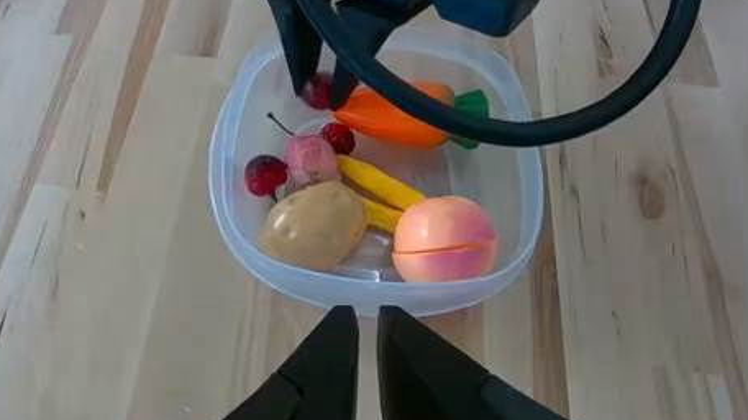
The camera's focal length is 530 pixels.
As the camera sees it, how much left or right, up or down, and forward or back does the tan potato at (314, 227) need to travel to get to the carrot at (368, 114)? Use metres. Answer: right: 0.030, then up: 0.067, then forward: 0.038
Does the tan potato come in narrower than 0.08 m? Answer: yes
